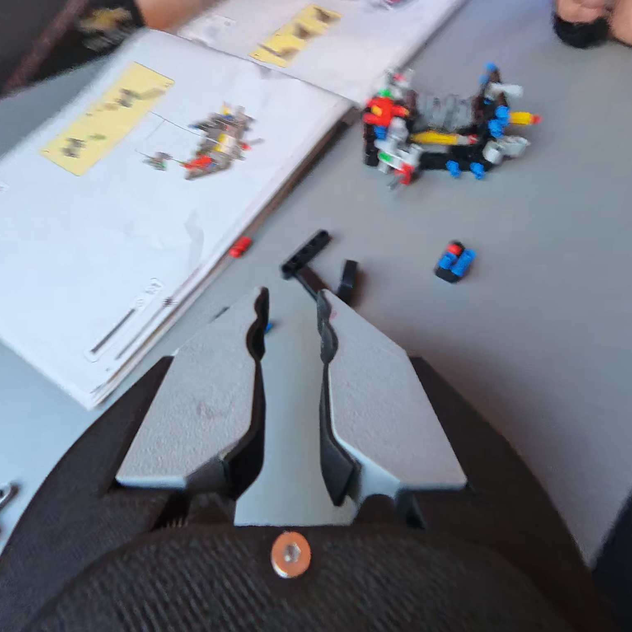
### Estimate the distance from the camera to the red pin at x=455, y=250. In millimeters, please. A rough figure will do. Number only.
192

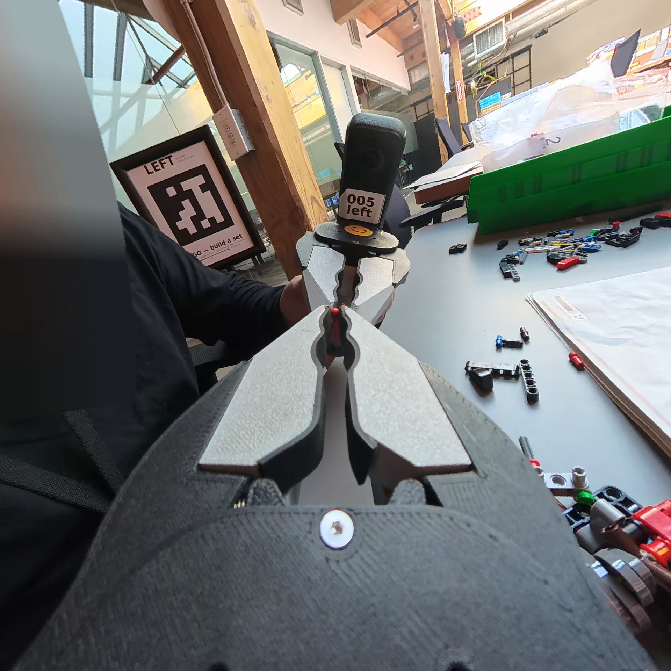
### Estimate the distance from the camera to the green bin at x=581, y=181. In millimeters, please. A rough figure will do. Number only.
410

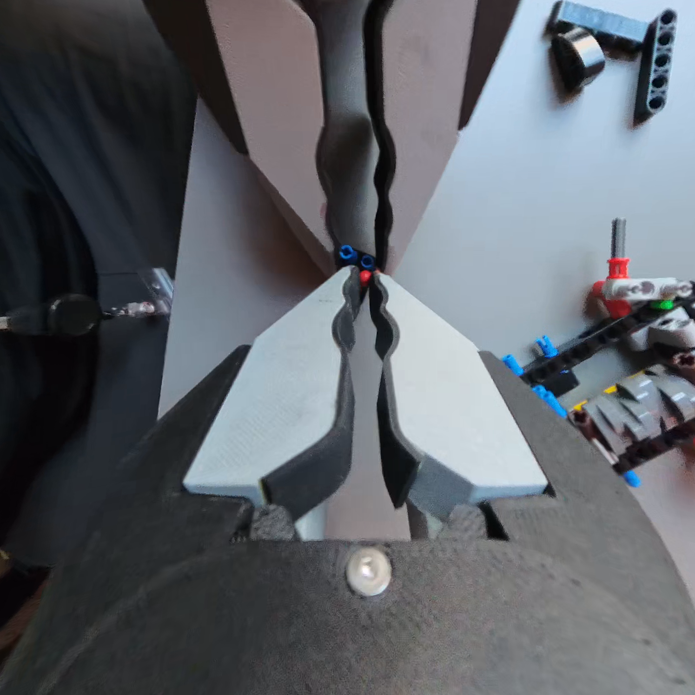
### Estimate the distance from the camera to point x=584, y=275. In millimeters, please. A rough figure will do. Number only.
152

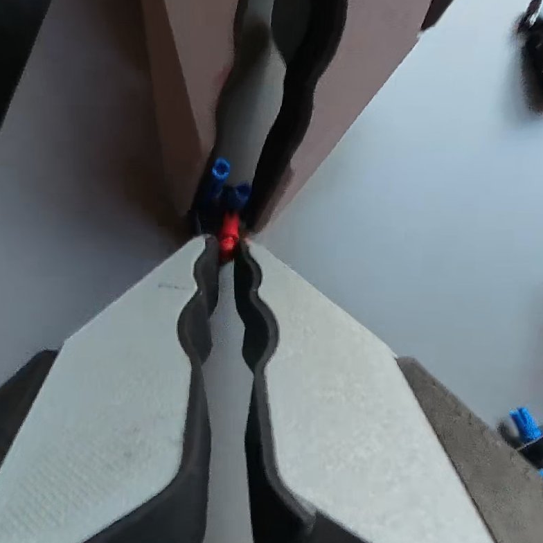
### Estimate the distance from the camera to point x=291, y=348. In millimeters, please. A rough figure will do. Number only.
97

